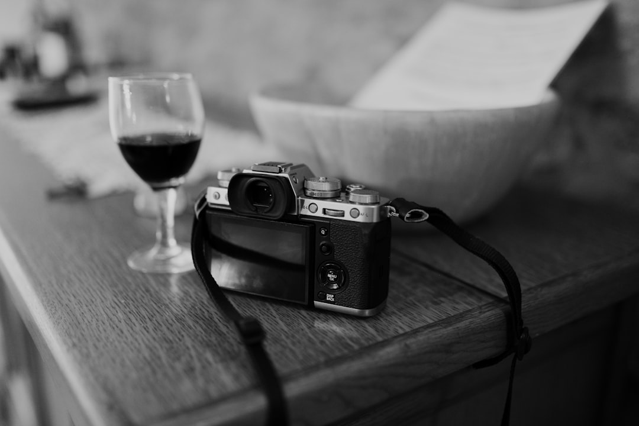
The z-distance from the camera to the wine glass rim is 63 centimeters.
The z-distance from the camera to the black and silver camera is 54 centimeters.
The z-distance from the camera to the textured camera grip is 53 centimeters.
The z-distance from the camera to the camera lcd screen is 56 centimeters.
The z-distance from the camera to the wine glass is 59 centimeters.
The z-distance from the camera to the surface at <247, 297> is 57 centimeters.
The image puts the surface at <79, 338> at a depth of 52 centimeters.
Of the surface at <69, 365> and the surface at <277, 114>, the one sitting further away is the surface at <277, 114>.
